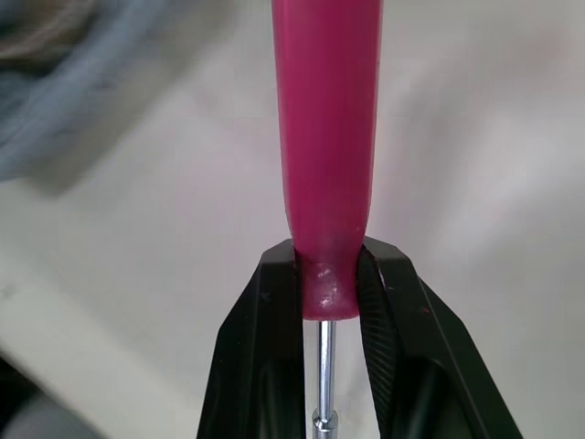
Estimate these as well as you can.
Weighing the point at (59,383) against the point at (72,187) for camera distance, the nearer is the point at (72,187).
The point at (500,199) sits 12.8 centimeters from the camera.
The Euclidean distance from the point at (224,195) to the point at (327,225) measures 7.0 centimeters.
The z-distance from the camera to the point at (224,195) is 14.2 centimeters.
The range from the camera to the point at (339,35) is 6.6 centimeters.
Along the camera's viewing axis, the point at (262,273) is 7.6 centimeters out.
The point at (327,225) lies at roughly 8.2 centimeters from the camera.
